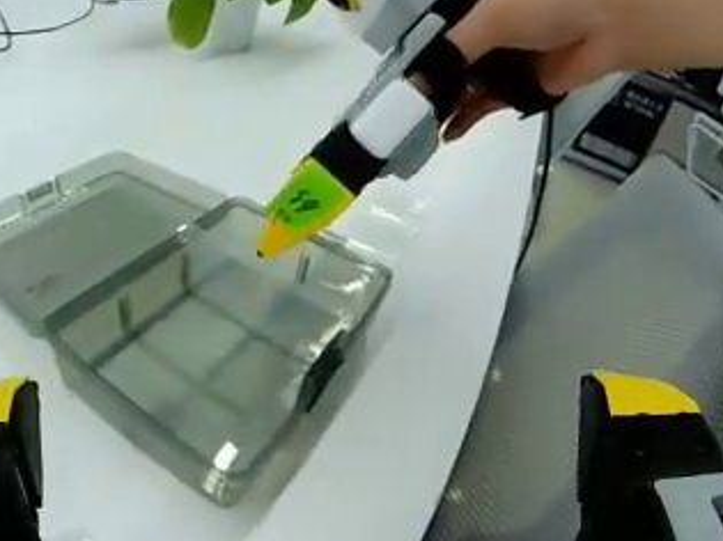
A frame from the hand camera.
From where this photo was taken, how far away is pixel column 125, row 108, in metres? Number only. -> 0.46
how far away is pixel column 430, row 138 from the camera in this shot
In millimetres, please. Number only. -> 224
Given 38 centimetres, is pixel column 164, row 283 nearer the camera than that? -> yep
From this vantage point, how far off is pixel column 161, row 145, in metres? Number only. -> 0.42
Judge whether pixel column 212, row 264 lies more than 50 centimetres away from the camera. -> nope
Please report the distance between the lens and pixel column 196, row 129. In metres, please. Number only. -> 0.46
